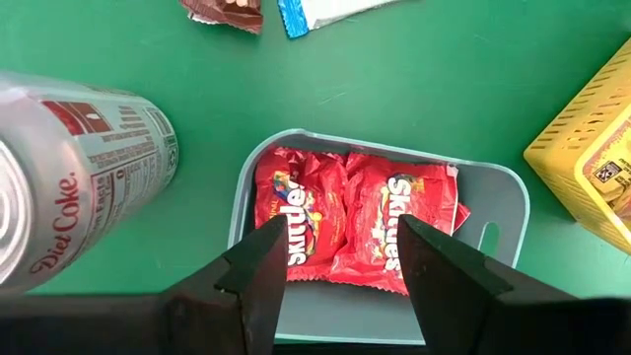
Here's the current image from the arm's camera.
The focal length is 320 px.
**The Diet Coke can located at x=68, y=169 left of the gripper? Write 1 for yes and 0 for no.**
1

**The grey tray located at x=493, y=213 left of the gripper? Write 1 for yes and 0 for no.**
0

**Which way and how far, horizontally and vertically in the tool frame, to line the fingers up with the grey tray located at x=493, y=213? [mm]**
right by 96 and down by 32

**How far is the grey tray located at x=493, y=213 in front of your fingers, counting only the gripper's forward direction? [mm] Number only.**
75

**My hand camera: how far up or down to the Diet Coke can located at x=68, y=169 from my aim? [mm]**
up by 28

